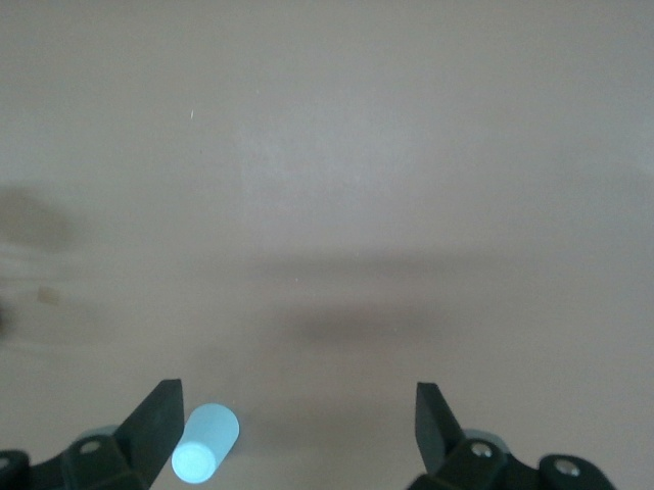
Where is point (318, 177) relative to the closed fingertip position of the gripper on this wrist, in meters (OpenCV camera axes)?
(-0.004, -0.153, 0.366)

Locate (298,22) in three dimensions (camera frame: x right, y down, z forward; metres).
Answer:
(-0.040, -0.290, 0.508)

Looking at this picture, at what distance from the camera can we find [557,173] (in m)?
0.52

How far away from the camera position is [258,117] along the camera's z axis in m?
0.52

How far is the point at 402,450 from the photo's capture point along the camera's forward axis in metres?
0.57

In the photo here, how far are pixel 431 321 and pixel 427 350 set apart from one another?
0.04 m

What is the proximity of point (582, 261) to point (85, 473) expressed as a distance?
0.60 m

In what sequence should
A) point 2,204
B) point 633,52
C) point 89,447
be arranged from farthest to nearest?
point 2,204 → point 633,52 → point 89,447

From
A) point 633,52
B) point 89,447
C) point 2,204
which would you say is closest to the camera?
point 89,447

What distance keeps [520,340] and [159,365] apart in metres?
0.51

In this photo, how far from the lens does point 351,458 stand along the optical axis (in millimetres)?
578

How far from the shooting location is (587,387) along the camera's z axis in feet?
1.83

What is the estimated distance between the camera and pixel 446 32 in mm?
506

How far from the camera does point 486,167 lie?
525 mm

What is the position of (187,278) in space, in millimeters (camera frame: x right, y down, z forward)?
(-198, 44, 550)

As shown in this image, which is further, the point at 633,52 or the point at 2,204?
the point at 2,204

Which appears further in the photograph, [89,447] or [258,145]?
[258,145]

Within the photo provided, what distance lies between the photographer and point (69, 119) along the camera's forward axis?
20.75 inches

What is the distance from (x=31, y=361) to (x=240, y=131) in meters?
0.45

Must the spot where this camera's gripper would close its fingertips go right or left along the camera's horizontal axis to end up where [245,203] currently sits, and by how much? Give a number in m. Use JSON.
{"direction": "left", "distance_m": 0.103}

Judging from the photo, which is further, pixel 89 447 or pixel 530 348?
pixel 530 348

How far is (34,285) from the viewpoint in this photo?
55.5cm

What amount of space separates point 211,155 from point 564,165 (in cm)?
47.3

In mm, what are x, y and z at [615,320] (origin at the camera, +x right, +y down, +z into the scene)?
(399, 103, 546)

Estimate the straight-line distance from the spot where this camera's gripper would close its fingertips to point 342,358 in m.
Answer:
0.41

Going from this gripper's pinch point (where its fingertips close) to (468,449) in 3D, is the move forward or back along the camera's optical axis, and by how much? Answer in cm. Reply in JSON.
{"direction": "back", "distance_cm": 5.9}

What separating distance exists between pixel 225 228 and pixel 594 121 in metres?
0.51
